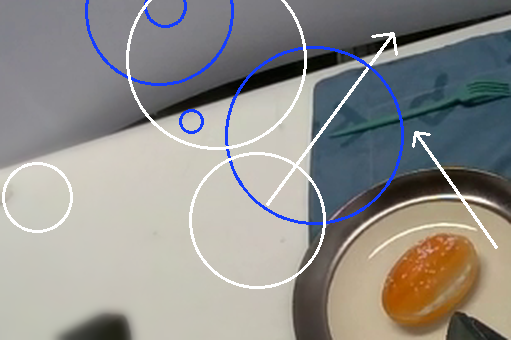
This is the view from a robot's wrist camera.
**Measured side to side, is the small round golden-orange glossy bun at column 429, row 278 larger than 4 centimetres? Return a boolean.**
true

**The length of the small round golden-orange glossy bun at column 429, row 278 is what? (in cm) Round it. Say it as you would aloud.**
eight centimetres

